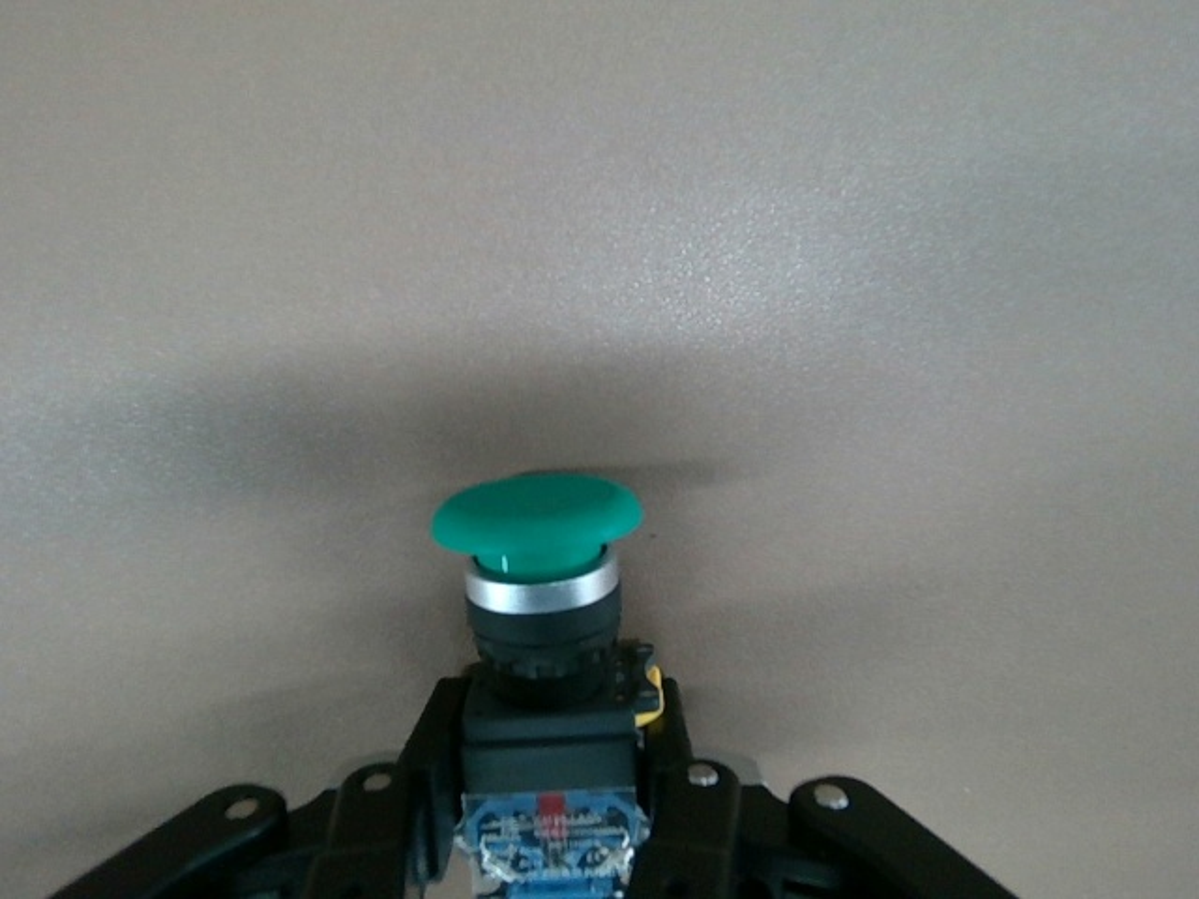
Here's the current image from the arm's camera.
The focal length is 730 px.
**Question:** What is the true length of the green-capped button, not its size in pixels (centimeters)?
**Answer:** Somewhere around 3.9 cm.

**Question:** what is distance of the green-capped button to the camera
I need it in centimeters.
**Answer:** Close to 13.7 cm.

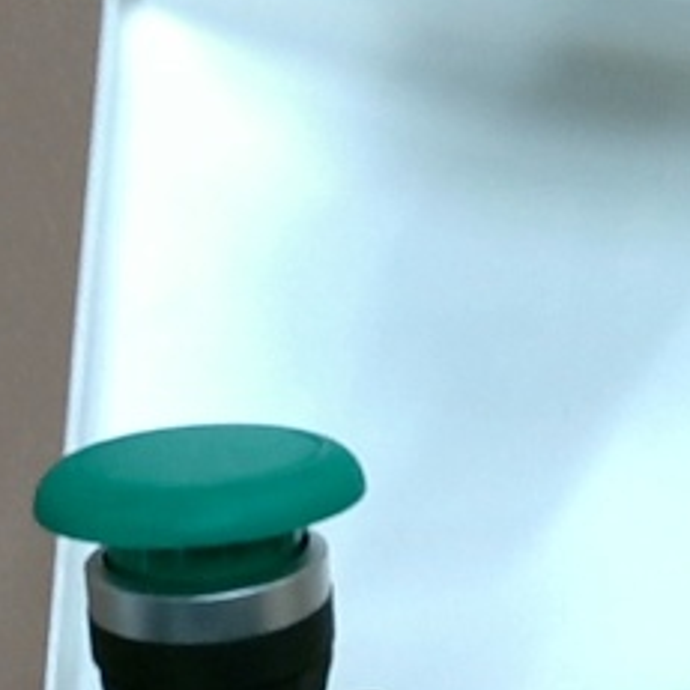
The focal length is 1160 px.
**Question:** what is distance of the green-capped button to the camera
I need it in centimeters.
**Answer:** Close to 13.8 cm.

